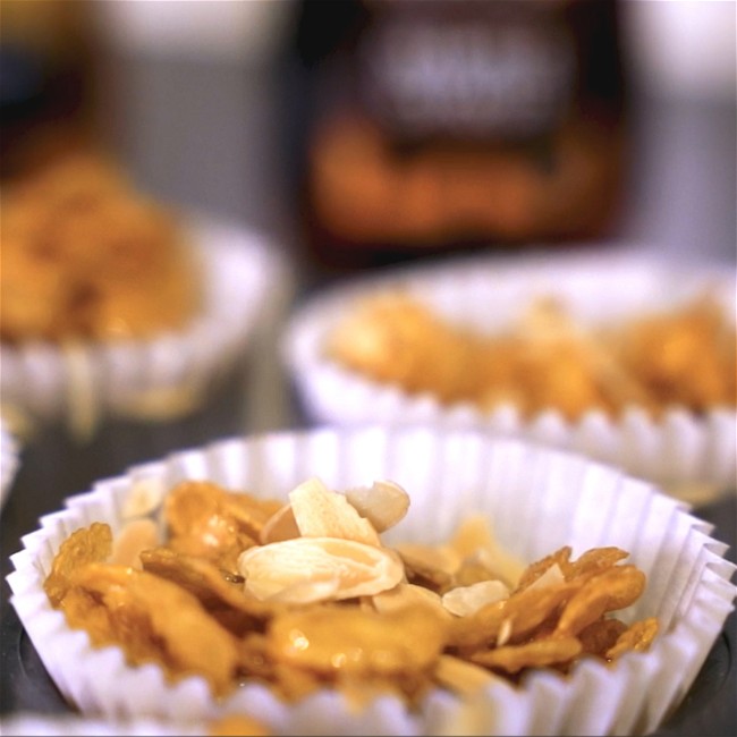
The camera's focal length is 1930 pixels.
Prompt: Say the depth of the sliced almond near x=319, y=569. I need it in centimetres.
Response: Close to 18.9cm.

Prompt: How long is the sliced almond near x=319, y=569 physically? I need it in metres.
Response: 0.016m, roughly.

